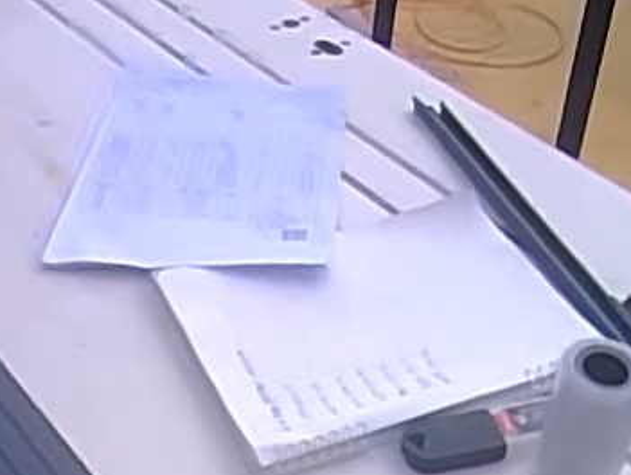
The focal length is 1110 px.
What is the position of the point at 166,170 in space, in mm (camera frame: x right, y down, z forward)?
(-124, -56, 922)

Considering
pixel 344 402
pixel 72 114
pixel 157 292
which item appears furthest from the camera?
pixel 72 114

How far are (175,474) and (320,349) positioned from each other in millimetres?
131

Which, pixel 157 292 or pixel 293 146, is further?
pixel 293 146

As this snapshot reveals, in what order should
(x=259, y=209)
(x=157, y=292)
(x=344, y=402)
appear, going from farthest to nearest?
(x=259, y=209) > (x=157, y=292) > (x=344, y=402)

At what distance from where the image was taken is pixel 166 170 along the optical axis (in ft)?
3.025

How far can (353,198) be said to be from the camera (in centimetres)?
88.8

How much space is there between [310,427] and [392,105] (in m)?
0.409

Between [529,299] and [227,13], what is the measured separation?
529 mm

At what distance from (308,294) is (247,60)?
1.228 ft

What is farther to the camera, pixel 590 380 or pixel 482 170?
pixel 482 170

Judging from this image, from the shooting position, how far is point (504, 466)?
677 mm

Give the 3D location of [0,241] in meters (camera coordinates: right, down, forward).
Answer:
(-0.234, 0.003, 0.831)

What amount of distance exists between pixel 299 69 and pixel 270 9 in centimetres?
11.2

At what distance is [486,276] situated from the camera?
2.649 feet

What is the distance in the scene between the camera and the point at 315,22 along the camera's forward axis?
112.7cm

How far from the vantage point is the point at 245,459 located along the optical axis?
66.1 centimetres

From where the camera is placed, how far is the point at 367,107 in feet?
3.293

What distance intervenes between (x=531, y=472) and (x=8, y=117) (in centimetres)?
56.0

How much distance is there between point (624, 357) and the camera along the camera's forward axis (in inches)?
23.83

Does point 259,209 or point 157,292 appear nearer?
point 157,292

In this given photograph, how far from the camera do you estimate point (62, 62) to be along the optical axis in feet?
3.432

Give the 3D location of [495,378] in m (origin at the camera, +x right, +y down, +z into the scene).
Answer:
(0.116, 0.091, 0.719)
